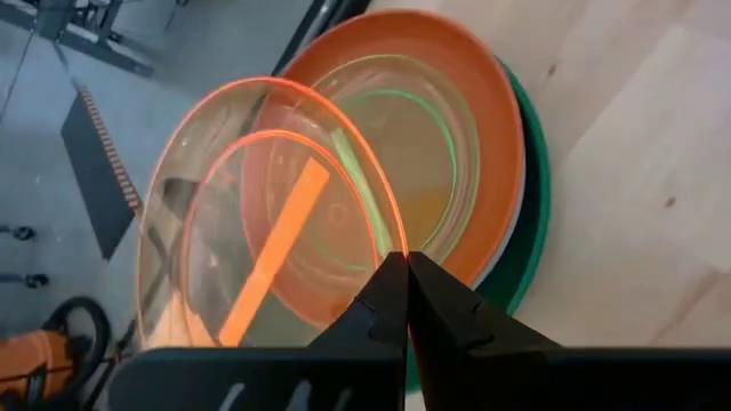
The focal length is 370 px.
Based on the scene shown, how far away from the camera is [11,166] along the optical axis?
3264mm

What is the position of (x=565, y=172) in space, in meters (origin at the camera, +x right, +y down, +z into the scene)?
(0.120, -0.022, 0.224)

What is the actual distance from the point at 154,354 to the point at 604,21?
28.4 centimetres

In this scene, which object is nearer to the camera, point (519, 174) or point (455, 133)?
point (519, 174)

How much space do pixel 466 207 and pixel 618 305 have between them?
9.9 cm

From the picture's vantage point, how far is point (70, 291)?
2.37 metres

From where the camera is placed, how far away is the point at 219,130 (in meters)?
0.16

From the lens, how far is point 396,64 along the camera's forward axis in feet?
0.80

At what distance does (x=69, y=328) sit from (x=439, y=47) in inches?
114.53

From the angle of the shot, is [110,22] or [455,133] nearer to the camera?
[455,133]

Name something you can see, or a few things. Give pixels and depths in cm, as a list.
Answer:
- translucent orange plate [268,228]: 16.0 cm

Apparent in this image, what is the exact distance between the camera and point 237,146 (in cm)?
15.9

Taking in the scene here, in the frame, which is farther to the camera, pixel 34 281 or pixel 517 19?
pixel 34 281

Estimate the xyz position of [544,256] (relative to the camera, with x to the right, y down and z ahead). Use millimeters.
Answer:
(106, 28, 223)

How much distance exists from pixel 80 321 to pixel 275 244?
107.35 inches

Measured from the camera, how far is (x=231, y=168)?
16.2 centimetres

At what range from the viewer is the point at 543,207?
0.19 metres

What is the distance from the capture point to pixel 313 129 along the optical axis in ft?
0.48
